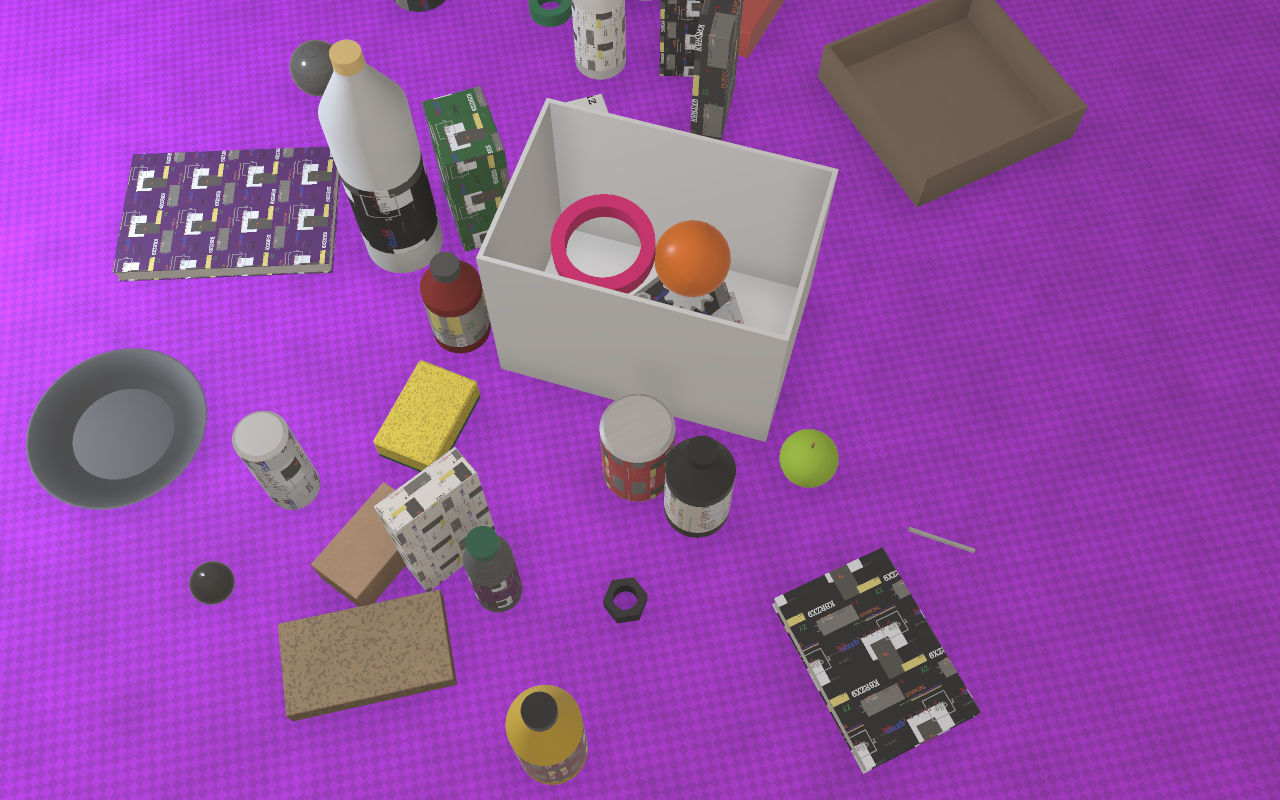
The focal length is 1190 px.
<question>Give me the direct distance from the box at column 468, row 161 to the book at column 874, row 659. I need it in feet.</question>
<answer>2.1 feet</answer>
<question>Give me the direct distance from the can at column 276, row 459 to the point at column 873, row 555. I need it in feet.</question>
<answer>1.9 feet</answer>
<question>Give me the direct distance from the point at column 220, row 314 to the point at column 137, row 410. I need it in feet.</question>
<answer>0.5 feet</answer>
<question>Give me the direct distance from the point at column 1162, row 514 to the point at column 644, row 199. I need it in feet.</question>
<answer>2.1 feet</answer>
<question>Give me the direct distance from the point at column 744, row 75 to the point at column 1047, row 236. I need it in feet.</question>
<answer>1.4 feet</answer>
